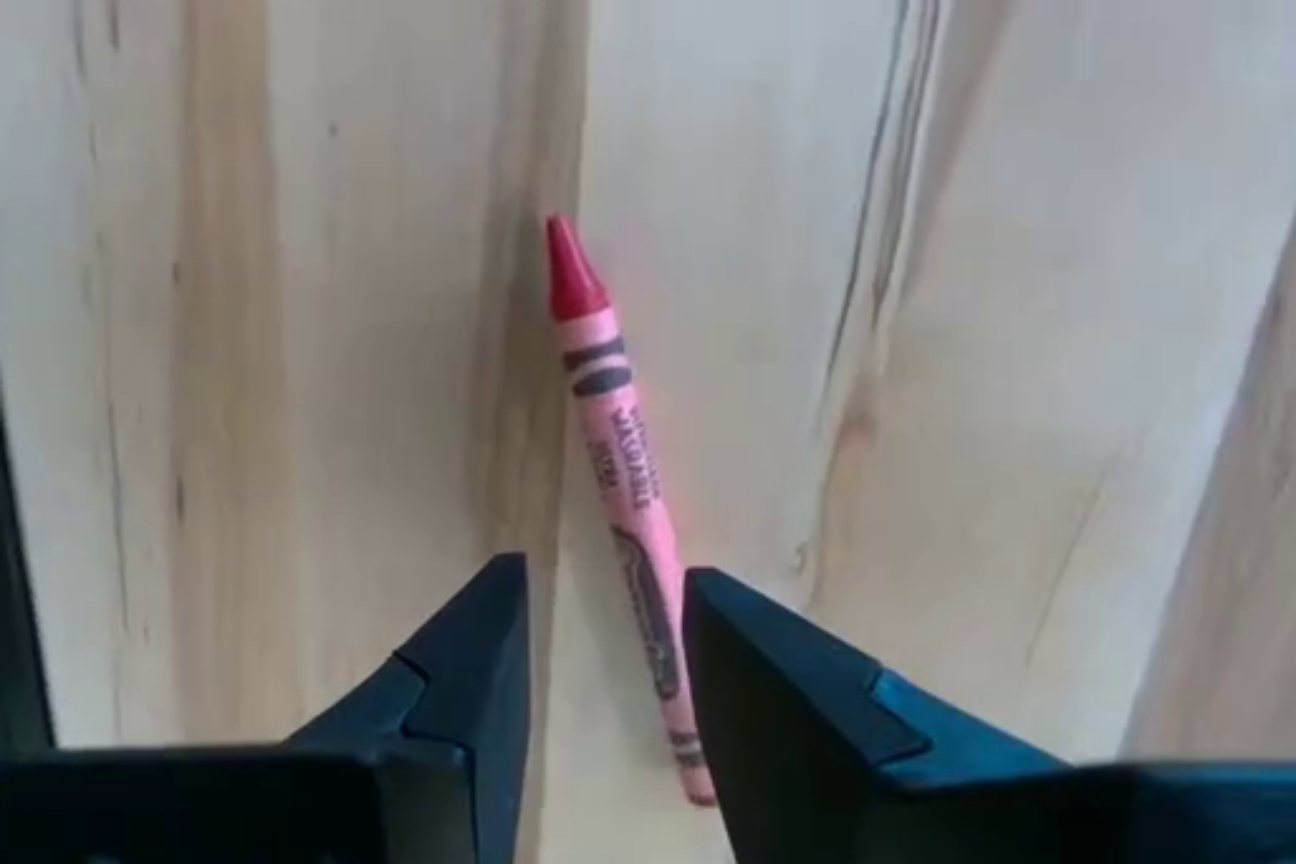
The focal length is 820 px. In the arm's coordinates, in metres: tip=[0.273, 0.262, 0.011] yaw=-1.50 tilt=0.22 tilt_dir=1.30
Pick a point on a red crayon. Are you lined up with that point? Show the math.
Red crayon: at (622, 493)
Spot straight below the gripper: (638, 556)
Offset right in the picture: about -0.002 m
Offset up in the picture: about 0.010 m
Picture right, in the arm's axes = (cos(yaw), sin(yaw)) = (cos(-1.50), sin(-1.50)) = (0.071, -0.997)
Picture up, in the arm's axes = (-sin(yaw), cos(yaw)) = (0.997, 0.071)
Move = offset right * picture right + offset up * picture up = -0.002 * (0.071, -0.997) + 0.010 * (0.997, 0.071) = (0.010, 0.003) m
Goal = tip + move = (0.273, 0.262) + (0.010, 0.003) = (0.283, 0.265) m
Distance to move = sqrt(0.010^2 + 0.003^2) = 0.010 m
Lined up (within 0.02 m)? 0.010 < 0.02, so yes
